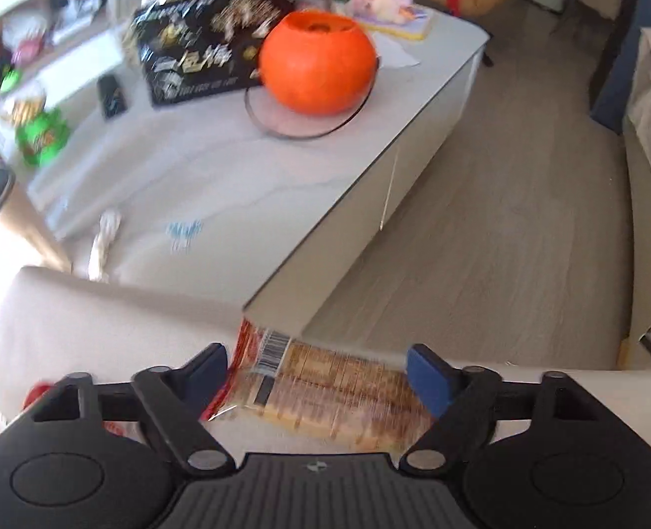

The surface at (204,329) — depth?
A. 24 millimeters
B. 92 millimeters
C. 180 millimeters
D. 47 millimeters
C
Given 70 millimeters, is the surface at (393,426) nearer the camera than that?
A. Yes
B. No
B
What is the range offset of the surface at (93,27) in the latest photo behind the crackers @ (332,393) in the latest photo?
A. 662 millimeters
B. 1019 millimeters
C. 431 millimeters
B
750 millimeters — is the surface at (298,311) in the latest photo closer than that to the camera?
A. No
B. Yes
B
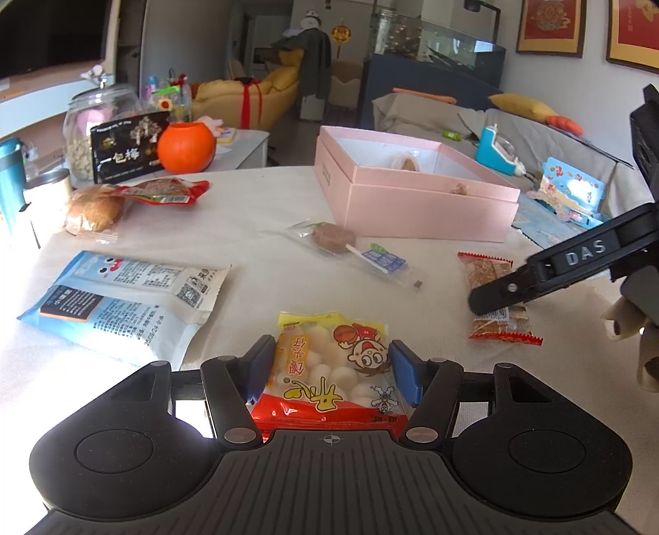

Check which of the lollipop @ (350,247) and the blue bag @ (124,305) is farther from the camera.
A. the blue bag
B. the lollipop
B
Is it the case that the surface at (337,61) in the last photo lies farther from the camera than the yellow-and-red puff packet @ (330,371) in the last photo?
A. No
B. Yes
B
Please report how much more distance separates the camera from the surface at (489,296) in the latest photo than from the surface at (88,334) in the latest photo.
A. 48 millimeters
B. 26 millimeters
A
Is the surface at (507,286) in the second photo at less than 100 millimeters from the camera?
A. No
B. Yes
A
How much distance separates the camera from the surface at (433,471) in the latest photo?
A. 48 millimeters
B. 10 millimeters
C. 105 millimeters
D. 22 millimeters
A
